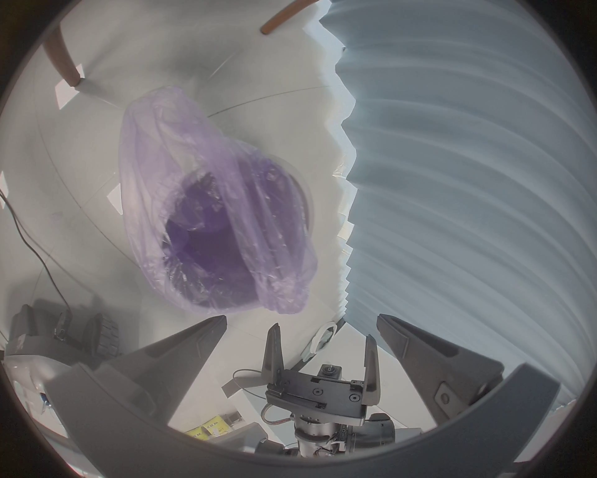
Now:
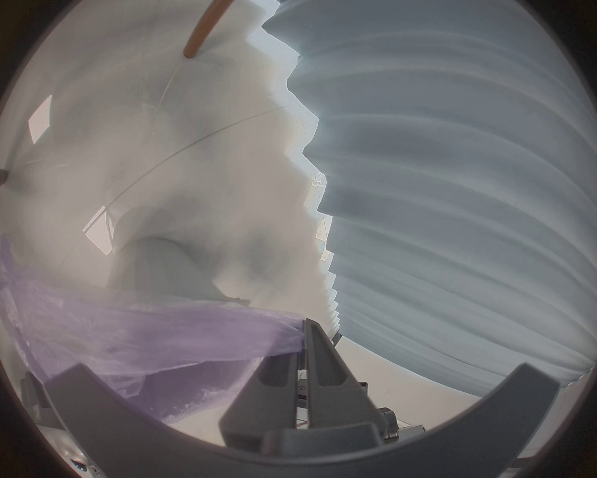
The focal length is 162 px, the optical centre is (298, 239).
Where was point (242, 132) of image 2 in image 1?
[296, 99]
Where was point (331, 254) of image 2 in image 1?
[351, 225]
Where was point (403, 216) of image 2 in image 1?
[420, 187]
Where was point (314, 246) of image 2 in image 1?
[335, 219]
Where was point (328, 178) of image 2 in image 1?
[358, 151]
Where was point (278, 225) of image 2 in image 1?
[312, 183]
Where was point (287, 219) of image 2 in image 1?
[319, 181]
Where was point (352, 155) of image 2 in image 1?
[382, 128]
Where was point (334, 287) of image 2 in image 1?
[348, 263]
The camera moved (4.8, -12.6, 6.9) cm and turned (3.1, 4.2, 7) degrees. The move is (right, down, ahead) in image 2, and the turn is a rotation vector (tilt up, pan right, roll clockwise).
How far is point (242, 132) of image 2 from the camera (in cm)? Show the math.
In image 1: (296, 99)
Lens distortion: too large to triangulate
Depth by eye ≈ 31.0 cm
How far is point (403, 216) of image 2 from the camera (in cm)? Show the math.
In image 1: (420, 187)
Lens distortion: too large to triangulate
Depth by eye ≈ 41.1 cm
